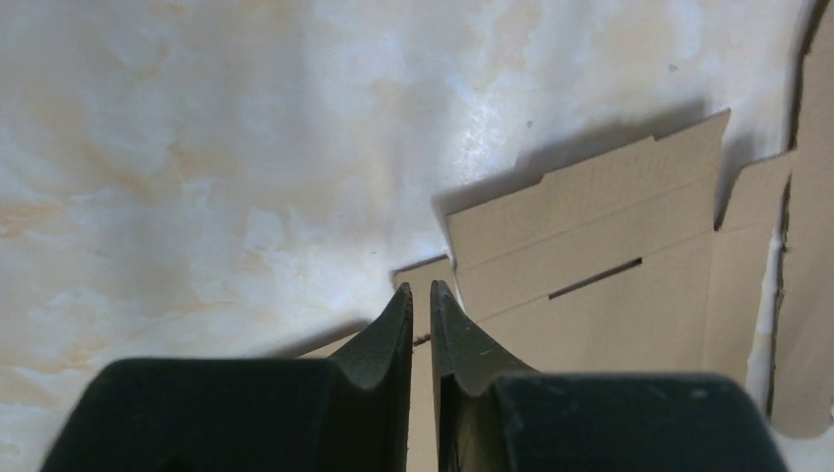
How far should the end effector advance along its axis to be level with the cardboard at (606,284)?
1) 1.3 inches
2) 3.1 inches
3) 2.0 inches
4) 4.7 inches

1

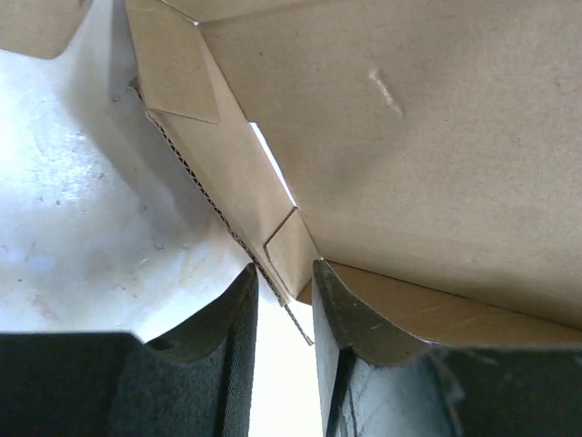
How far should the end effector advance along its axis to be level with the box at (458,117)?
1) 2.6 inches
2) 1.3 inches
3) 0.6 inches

3

